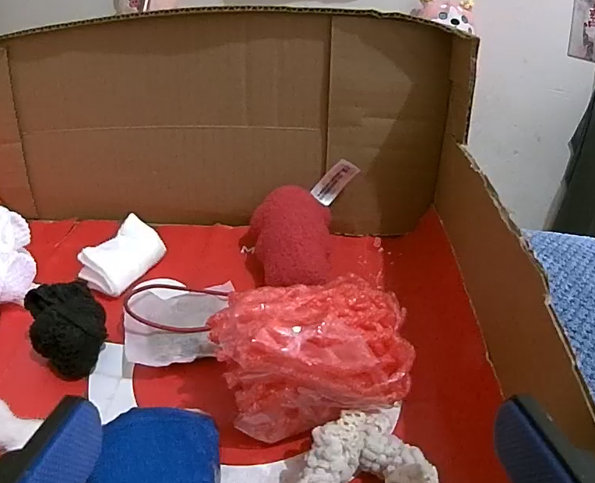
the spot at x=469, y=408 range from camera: 161 mm
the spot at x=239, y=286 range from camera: 256 mm
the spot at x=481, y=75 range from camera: 1080 mm
